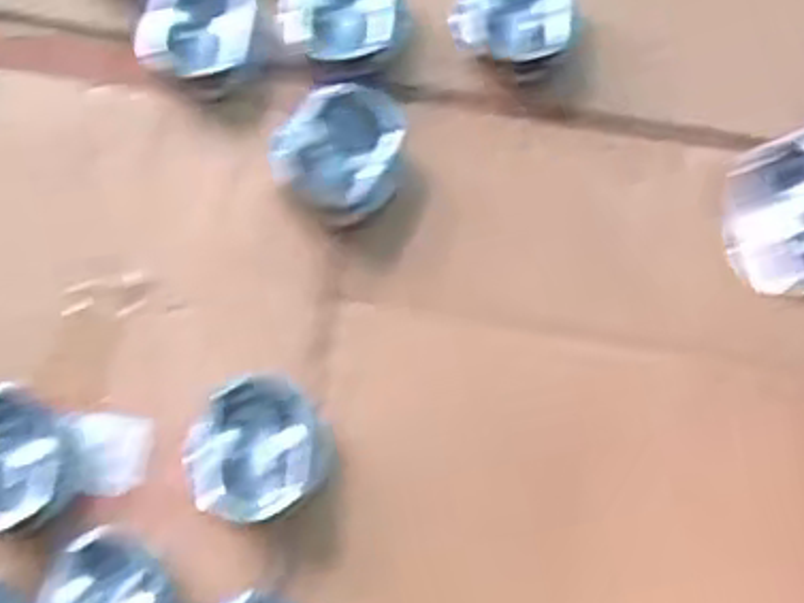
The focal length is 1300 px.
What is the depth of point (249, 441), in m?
0.729
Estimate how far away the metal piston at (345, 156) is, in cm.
80.5
